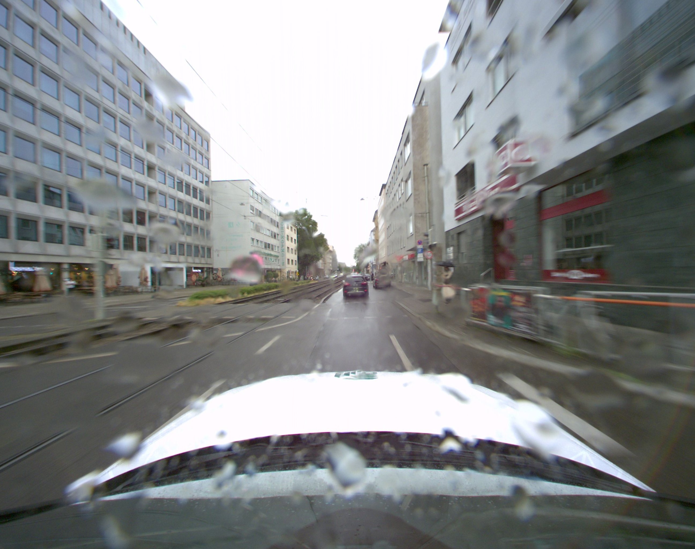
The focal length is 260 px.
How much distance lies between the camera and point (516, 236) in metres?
9.57

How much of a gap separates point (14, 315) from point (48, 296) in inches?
361

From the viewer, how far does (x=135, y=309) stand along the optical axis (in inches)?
542

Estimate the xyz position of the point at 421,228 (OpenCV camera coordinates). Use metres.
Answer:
(5.48, -3.47, 20.50)

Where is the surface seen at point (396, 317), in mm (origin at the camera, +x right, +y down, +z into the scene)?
(1470, 1455, 8620)

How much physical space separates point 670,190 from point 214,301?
17.7m

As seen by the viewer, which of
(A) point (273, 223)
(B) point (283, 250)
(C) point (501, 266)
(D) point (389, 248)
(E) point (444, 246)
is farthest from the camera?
(B) point (283, 250)

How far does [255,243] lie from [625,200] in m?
53.0

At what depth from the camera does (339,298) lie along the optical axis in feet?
55.4

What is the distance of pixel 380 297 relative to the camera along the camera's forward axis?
15.4 m

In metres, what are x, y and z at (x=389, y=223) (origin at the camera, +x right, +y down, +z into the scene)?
(6.68, -8.87, 46.87)

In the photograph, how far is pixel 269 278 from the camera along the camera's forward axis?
61.4 m

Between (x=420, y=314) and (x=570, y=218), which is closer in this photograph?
(x=420, y=314)

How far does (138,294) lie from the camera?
25.4 meters

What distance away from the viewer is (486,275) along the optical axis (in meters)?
12.2

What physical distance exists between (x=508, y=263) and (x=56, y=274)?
35479mm

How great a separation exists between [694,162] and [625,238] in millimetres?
1652

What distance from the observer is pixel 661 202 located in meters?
5.06

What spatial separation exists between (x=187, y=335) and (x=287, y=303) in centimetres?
710

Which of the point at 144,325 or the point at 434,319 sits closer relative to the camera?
the point at 434,319

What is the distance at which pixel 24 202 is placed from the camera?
70.7 ft

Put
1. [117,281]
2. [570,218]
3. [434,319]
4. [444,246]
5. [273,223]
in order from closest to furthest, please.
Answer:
[434,319] < [570,218] < [444,246] < [117,281] < [273,223]

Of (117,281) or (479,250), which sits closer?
(479,250)
